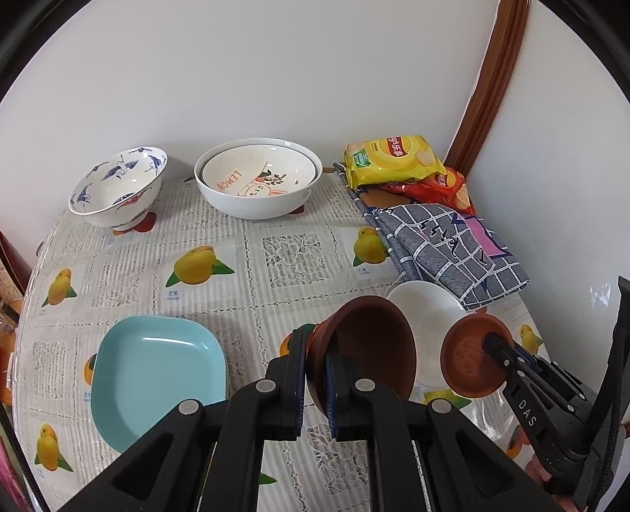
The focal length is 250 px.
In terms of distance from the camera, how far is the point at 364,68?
0.372 meters

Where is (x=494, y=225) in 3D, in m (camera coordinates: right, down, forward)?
(0.463, -0.089, 0.518)

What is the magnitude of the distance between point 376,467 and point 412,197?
1.578ft

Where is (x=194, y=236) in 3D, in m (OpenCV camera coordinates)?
(-0.171, -0.030, 0.324)

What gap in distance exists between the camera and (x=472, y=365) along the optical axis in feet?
0.553

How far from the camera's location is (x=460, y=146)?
0.536 meters

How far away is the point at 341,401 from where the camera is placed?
0.221 ft

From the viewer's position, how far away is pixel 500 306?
335mm

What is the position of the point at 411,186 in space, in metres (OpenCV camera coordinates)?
(0.184, -0.136, 0.441)

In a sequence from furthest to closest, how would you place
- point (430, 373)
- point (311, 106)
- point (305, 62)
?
point (311, 106), point (305, 62), point (430, 373)

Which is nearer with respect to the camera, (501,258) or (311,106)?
(501,258)

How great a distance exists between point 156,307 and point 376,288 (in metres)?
0.276

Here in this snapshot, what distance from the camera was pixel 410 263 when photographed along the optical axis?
321 millimetres

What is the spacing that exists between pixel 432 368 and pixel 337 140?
450mm

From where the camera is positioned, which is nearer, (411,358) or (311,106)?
(411,358)

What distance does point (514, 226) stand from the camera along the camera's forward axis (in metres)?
0.459

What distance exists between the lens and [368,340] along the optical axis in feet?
0.426

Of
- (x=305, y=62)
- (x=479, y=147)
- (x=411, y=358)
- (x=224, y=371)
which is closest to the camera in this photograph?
(x=411, y=358)

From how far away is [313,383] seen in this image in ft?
0.322

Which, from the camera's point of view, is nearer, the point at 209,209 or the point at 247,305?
the point at 247,305

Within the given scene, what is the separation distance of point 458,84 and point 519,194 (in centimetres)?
30.1

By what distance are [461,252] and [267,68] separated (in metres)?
0.449

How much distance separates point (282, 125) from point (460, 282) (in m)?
0.400
